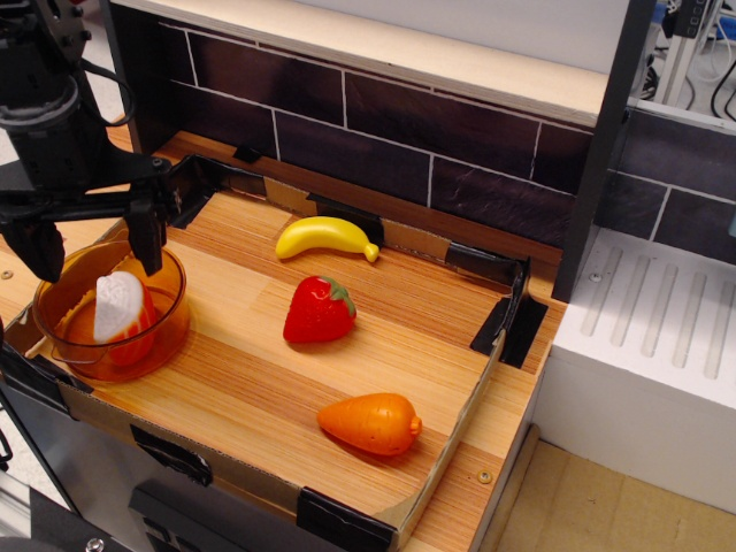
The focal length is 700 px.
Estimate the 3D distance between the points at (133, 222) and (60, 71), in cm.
8.1
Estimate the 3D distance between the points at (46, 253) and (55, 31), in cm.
13.3
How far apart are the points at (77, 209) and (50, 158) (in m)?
0.04
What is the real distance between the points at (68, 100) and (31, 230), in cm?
8.4
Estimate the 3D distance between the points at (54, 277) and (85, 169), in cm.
8.2
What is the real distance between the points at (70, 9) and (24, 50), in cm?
3.5
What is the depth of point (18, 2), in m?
0.27
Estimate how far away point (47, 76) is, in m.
0.29
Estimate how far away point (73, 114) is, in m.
0.31
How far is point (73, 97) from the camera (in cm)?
31.2
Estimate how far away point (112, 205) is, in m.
0.36
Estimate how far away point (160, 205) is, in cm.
36.1
